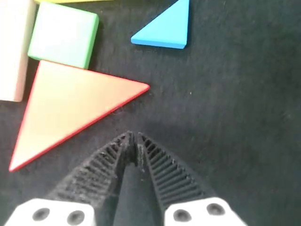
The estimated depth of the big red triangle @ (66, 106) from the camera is one hundred twenty-seven millimetres.
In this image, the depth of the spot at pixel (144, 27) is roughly one hundred thirty millimetres.
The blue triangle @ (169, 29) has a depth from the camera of one hundred thirty millimetres.
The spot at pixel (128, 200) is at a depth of one hundred thirty-one millimetres.
